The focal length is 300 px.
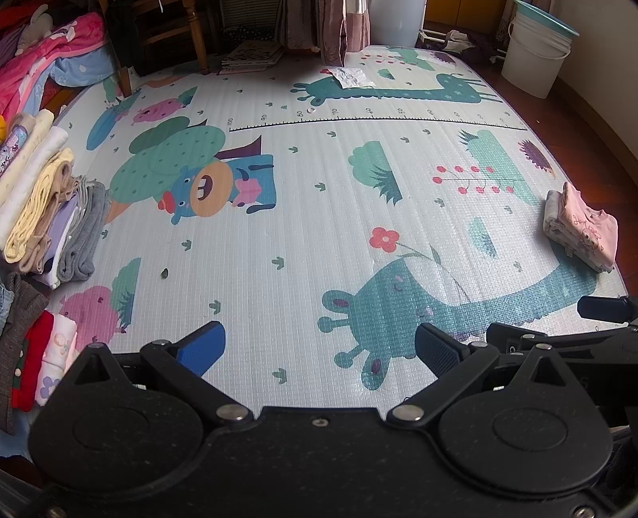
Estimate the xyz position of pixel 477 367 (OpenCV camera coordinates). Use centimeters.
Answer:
(4.9, 3.4, 7.8)

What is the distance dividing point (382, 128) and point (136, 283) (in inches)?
27.69

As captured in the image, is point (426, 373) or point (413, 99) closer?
point (426, 373)

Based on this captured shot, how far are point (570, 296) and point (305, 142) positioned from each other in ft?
2.414

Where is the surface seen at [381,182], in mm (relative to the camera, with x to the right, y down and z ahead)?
(135, -162, 627)

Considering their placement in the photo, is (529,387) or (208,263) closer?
(529,387)

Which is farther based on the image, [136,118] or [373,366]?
[136,118]

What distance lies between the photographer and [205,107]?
2.661 ft

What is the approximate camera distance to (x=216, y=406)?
62 millimetres

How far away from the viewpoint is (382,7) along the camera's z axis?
0.958m

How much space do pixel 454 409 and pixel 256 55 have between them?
1286 mm

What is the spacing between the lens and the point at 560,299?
1.563ft

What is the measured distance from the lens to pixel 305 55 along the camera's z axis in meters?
1.015

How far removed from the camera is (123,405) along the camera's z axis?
53 millimetres

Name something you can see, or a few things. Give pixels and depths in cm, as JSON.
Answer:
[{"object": "wooden chair", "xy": [197, 36], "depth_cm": 81.3}, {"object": "cartoon-animal play mat", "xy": [302, 207], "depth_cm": 58.6}]

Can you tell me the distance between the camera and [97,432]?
0.137 ft

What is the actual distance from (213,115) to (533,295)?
95.8cm

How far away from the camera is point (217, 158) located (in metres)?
0.672
